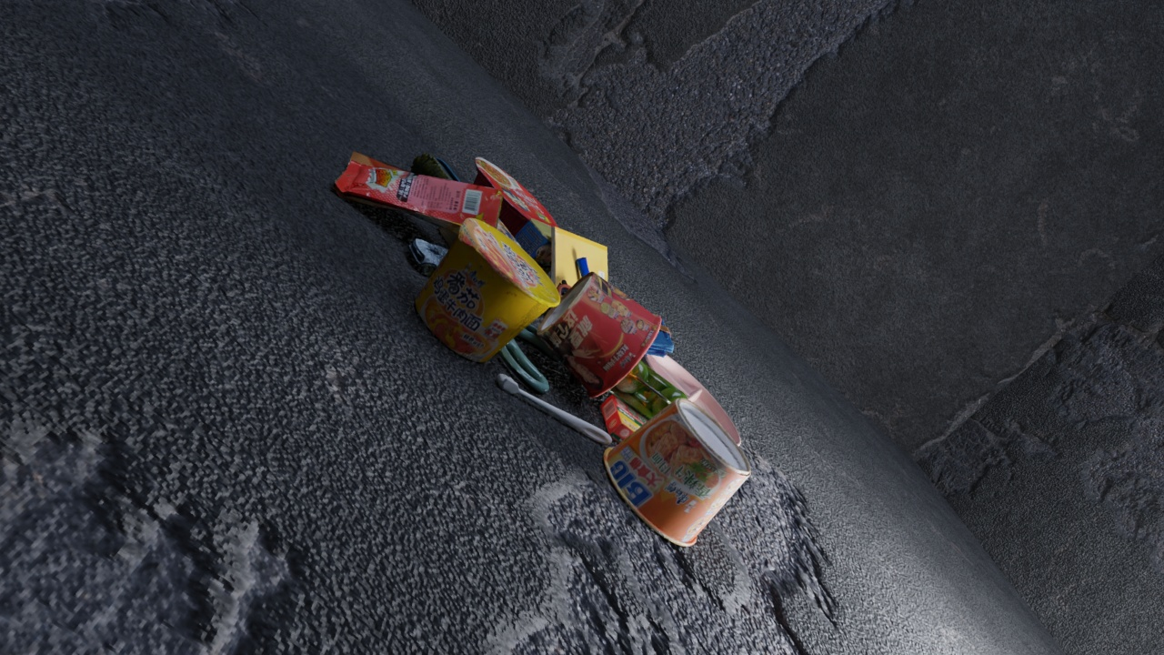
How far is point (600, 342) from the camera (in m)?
1.006
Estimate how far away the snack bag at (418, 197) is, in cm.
106.8
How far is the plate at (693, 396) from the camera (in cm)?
143.0
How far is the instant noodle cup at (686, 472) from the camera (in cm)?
97.6
